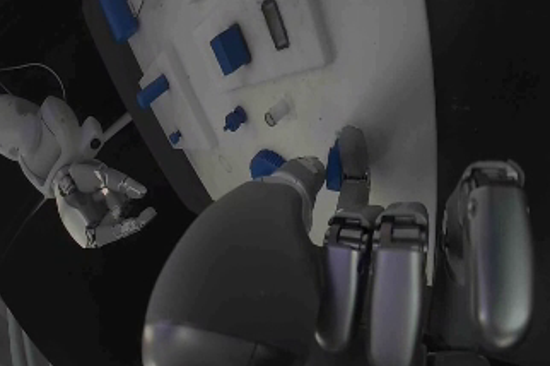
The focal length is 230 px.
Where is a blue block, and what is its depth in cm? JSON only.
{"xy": [231, 48], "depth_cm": 13.4}
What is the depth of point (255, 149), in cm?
22.5
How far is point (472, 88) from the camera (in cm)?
9.0
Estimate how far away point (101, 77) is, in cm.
108.2
